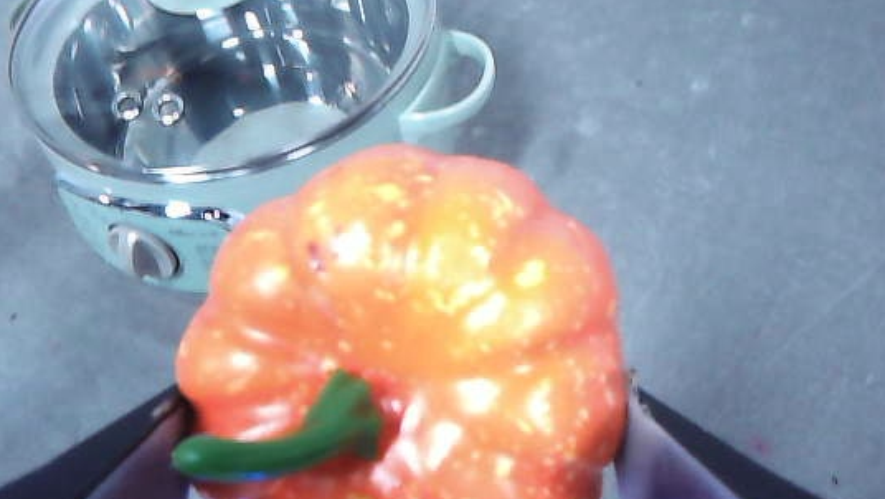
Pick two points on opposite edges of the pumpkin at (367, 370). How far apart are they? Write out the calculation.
Real size ≈ 7.6 cm
Edge pixels: (179, 355), (625, 391)
Size in pixels = √((625 − 179)² + (391 − 355)²) = 447 px
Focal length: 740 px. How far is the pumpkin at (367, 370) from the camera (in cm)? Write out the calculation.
Distance from the camera = focal length × real size / size in pixels = 740 × 7.6 / 447 = 12.6 cm
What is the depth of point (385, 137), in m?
0.390
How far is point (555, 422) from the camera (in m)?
0.116
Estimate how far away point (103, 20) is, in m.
0.474
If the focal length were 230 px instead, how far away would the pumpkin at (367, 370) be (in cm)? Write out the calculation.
Distance from the camera = focal length × real size / size in pixels = 230 × 7.6 / 447 = 3.9 cm
